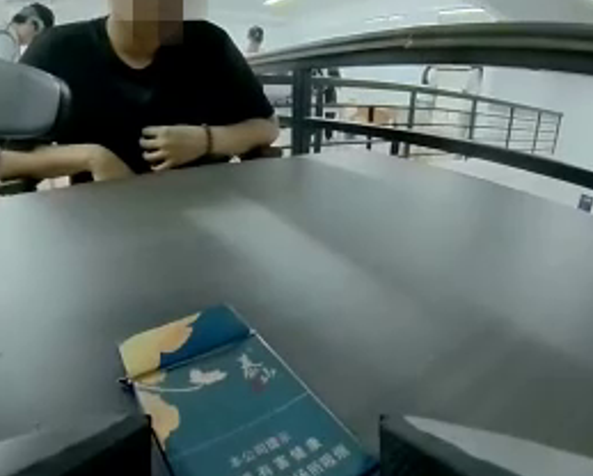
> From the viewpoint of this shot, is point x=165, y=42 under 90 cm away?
yes
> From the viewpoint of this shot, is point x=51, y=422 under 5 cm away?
no
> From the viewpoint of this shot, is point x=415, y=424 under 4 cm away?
no
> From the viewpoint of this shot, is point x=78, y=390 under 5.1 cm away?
no
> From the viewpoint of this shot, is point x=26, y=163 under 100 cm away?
yes
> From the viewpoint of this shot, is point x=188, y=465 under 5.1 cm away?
no
